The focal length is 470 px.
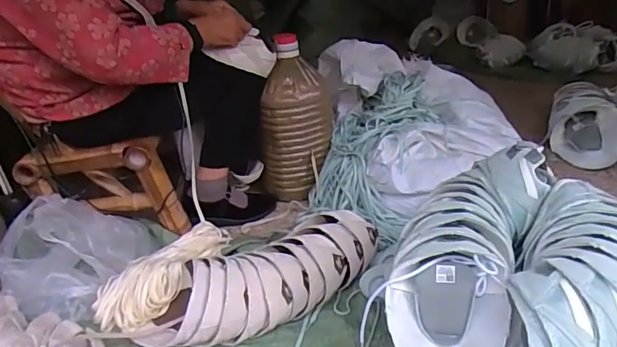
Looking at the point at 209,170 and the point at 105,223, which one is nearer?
the point at 105,223

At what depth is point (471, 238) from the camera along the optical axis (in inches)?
26.06

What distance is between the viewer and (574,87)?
1.481m

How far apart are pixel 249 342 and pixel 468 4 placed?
2.272 metres

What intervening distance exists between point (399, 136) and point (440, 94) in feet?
0.790

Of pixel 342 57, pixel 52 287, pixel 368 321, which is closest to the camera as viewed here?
pixel 368 321

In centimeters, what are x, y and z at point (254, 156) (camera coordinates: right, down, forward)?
(-15.4, -4.8, 133.3)

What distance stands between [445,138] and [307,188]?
373 millimetres

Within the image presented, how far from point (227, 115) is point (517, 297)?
889mm

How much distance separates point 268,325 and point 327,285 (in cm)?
13.1

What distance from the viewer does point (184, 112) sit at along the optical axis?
1.010 m

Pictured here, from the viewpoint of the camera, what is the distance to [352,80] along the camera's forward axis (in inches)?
48.72

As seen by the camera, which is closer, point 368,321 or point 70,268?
point 368,321

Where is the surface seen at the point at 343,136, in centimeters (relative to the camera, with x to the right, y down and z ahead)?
(9.3, -9.8, 123.5)

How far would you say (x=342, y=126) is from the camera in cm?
127.3

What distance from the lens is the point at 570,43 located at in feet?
5.967

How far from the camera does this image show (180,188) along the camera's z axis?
3.818 ft

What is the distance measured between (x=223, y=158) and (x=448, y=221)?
748mm

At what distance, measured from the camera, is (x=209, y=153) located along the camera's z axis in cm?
126.4

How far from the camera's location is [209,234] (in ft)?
3.515

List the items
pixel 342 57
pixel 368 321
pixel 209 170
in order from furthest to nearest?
pixel 342 57
pixel 209 170
pixel 368 321

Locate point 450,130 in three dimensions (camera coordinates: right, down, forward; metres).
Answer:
(0.329, -0.099, 1.090)
